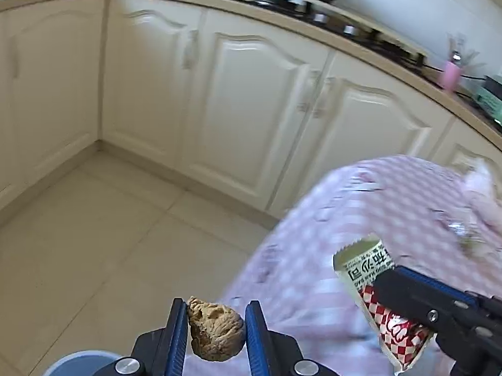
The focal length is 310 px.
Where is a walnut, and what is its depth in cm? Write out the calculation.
Pixel: (216, 325)
Edges: (214, 303), (221, 361)
Size in pixels = sqrt((221 - 214)**2 + (361 - 303)**2) = 58 px
True size ~ 2.3 cm
Distance = focal length * true size / size in pixels = 310 * 2.3 / 58 = 12.3 cm
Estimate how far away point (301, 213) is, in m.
0.380
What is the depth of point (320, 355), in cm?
20.0
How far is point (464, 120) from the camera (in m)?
0.635
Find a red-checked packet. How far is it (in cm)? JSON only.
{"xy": [359, 264], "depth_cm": 14.5}
